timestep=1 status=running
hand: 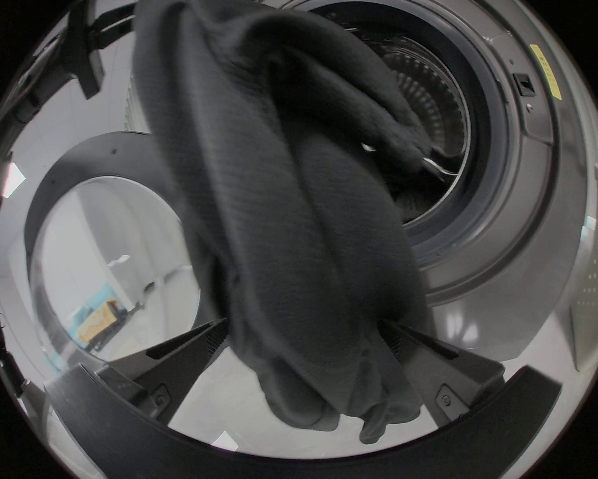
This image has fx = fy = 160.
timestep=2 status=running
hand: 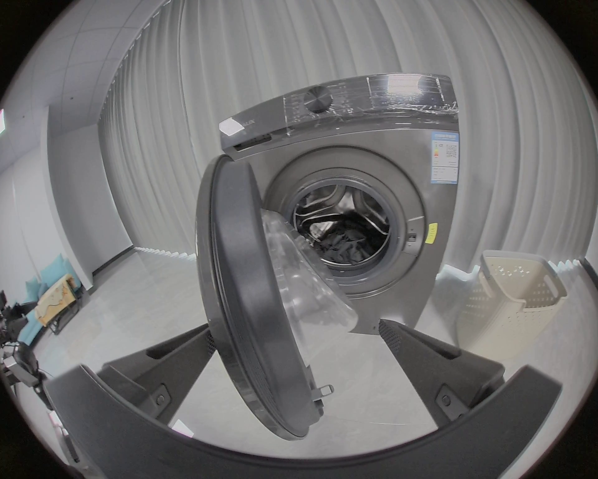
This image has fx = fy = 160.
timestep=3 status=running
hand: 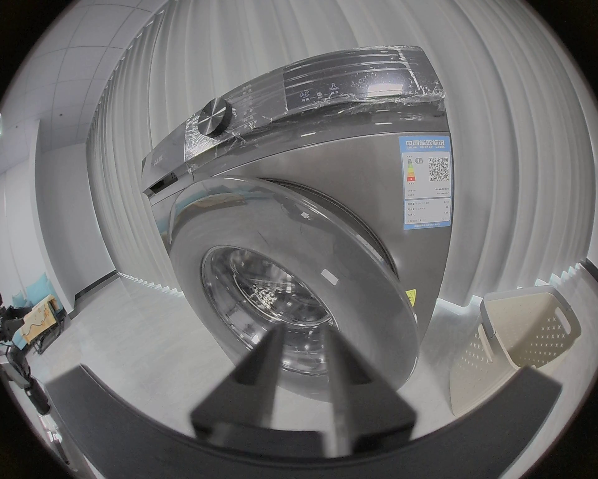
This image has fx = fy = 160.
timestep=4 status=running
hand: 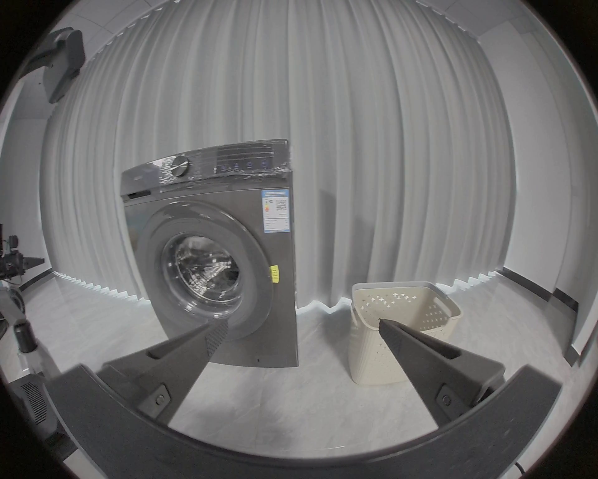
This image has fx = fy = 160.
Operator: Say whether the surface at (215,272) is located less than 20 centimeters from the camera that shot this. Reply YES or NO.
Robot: NO.
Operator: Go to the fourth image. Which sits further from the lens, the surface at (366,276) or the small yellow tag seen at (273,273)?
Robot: surface at (366,276)
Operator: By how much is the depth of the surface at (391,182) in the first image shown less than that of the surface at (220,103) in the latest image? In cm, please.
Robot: 35.1
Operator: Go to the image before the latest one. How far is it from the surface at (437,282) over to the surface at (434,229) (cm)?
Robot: 8.4
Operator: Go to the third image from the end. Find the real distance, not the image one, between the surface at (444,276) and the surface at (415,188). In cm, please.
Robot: 81.9
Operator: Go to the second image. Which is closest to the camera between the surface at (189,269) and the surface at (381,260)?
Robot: surface at (381,260)
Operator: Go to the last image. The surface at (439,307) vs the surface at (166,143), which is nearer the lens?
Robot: surface at (439,307)
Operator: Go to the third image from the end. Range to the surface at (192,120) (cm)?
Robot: 79.3
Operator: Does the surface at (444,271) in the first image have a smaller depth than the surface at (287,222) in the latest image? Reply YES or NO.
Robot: YES.
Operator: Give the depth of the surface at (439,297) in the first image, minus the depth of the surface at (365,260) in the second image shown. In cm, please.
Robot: -34.0
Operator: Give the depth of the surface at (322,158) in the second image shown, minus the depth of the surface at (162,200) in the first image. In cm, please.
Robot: 15.4
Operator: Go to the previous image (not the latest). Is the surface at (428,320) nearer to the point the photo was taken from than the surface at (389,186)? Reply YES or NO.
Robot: NO.
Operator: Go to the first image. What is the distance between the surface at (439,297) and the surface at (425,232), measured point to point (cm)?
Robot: 9.2
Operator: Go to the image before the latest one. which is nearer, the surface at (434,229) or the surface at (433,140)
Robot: surface at (433,140)
